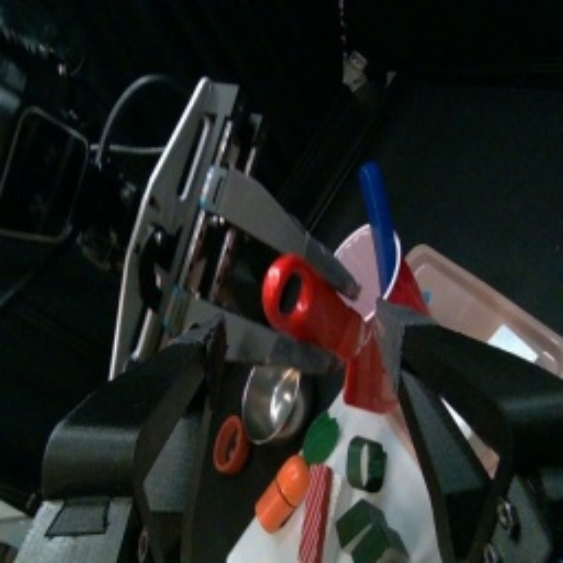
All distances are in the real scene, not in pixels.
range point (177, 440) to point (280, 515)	13.9 inches.
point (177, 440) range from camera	4.4 inches.
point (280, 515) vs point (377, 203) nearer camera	Point (377, 203).
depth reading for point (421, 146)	21.8 inches.
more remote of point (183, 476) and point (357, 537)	Point (357, 537).
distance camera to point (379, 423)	15.4 inches.
